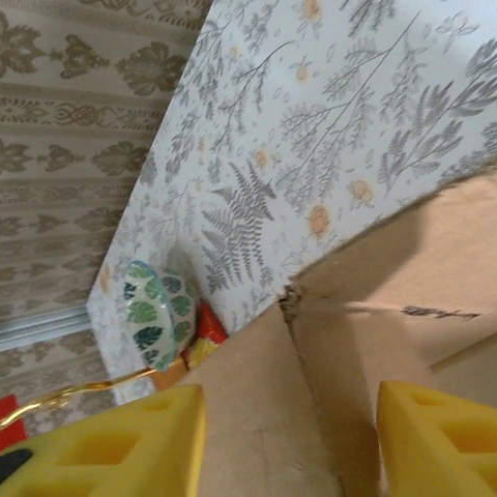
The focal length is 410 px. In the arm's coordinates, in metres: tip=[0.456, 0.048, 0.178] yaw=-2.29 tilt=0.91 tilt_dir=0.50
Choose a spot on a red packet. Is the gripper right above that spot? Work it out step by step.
Red packet: at (211, 333)
Going straight down, the gripper lands at: (291, 402)
Error right in the image ≈ -0.292 m
Error up in the image ≈ -0.105 m, after correcting for the viewing angle (in raw pixels, the point is above the landing spot)
Image right, in the arm's axes = (cos(yaw), sin(yaw)) = (cos(-2.29), sin(-2.29)) = (-0.659, -0.752)
Image up, in the arm's axes = (-sin(yaw), cos(yaw)) = (0.752, -0.659)
Move = error right × image right + error up × image up = -0.292 × (-0.659, -0.752) + (-0.105) × (0.752, -0.659) = (0.113, 0.289) m
Goal = tip + move = (0.456, 0.048) + (0.113, 0.289) = (0.569, 0.337) m
Distance to move = √(0.113² + 0.289²) = 0.310 m
Lined up (within 0.02 m)? 0.310 ≥ 0.02, so no
